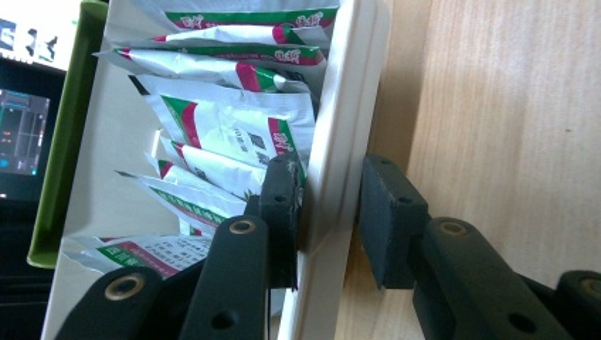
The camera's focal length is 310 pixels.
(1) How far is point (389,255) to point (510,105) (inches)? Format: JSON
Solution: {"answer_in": 2.8}
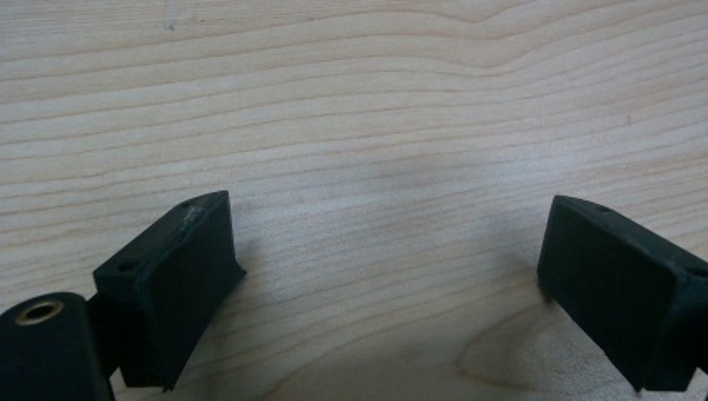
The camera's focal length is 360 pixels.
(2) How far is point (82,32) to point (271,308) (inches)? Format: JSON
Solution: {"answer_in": 5.3}
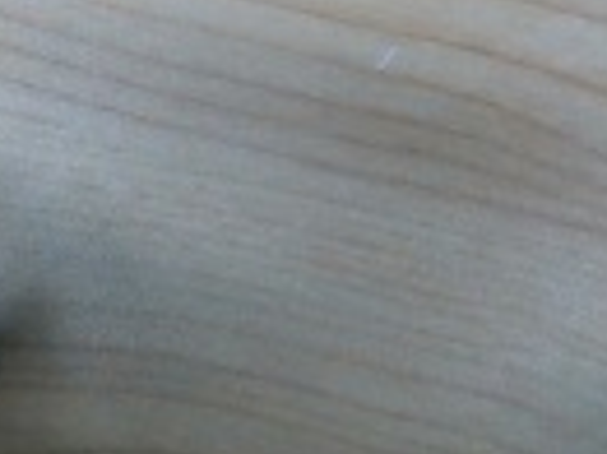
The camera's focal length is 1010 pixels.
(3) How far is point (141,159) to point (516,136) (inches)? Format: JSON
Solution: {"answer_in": 1.6}
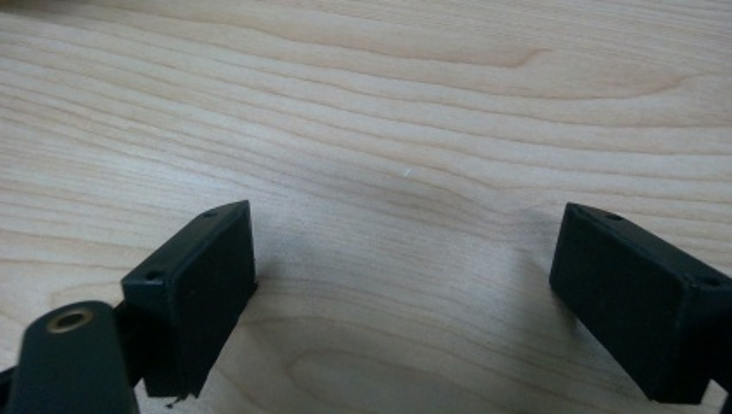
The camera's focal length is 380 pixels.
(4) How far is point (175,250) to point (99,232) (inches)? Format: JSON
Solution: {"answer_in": 2.4}
